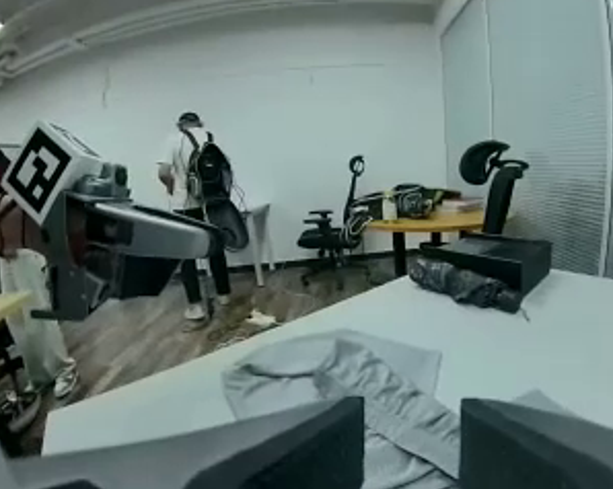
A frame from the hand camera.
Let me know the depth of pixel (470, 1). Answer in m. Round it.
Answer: 1.8 m
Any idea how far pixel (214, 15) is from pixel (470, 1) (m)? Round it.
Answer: 2.3 m
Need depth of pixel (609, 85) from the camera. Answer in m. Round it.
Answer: 0.7 m
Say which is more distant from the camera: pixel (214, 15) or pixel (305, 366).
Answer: pixel (214, 15)
